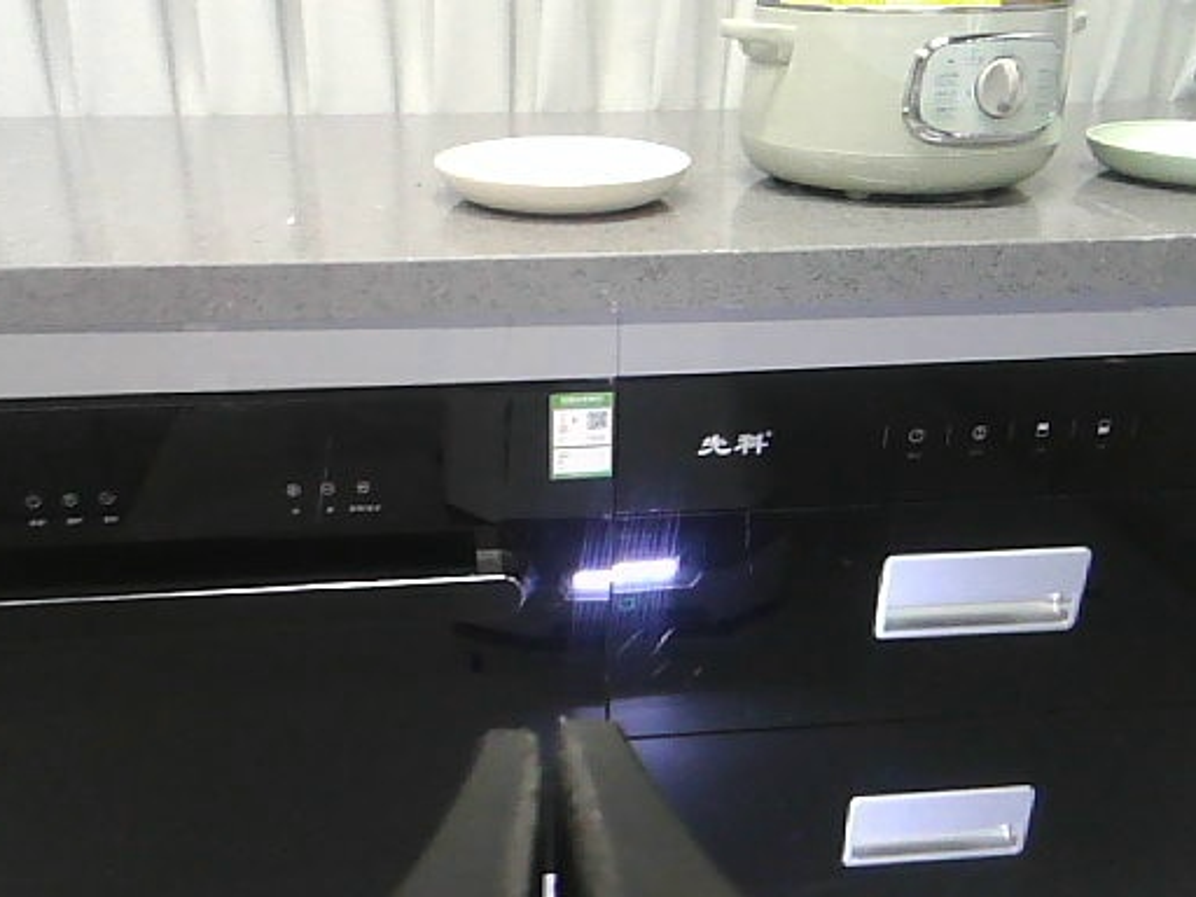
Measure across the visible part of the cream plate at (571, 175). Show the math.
Physical span ≈ 17.5 cm
Endpoints: (442, 175), (683, 175)
Span in pixels = 683 - 442 = 241 px
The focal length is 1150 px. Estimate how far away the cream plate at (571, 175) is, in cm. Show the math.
Depth = focal length * physical span / span in pixels = 1150 * 17.5 / 241 = 83.5 cm
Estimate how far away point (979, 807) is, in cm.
100.3
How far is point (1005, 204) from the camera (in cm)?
86.0
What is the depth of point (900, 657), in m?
0.921
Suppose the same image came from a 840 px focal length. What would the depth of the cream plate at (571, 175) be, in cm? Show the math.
Depth = focal length * physical span / span in pixels = 840 * 17.5 / 241 = 61.0 cm
